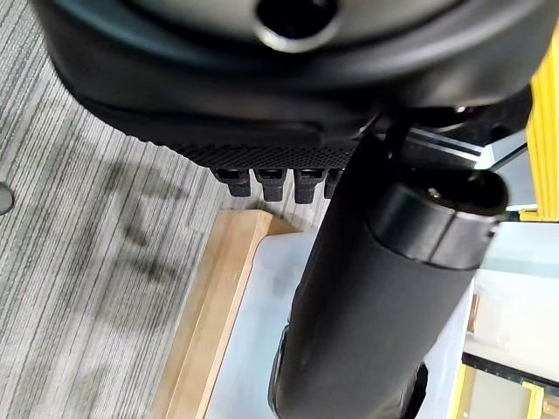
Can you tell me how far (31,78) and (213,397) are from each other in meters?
0.64

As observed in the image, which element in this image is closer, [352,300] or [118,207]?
[352,300]

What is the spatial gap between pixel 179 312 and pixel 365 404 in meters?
0.64

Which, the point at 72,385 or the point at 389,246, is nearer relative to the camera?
the point at 389,246

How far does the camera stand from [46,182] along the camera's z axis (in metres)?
0.46

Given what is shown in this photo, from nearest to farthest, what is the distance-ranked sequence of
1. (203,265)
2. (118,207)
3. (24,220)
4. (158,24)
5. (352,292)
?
(158,24), (352,292), (24,220), (118,207), (203,265)

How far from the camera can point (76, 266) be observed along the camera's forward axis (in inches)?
19.45

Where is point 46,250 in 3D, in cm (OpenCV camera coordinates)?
(-43.6, 5.0, 46.4)

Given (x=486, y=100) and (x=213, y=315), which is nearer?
(x=486, y=100)

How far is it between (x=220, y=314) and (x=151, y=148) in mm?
377

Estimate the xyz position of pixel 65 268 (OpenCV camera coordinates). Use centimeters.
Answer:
(-41.9, 8.4, 48.2)

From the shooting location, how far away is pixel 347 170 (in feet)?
0.22

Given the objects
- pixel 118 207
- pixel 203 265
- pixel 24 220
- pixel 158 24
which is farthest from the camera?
pixel 203 265

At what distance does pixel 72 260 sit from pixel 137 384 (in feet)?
1.00

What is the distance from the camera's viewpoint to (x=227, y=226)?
2.078ft

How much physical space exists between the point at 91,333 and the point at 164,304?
13.8 cm

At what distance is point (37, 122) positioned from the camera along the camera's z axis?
44.3cm

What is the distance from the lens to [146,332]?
0.58 metres

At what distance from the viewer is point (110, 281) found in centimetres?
53.0

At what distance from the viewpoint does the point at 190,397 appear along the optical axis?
1.724 ft

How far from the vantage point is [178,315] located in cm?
63.0

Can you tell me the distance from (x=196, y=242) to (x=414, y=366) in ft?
2.07

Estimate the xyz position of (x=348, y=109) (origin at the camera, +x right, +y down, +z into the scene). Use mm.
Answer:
(11, -22, 52)
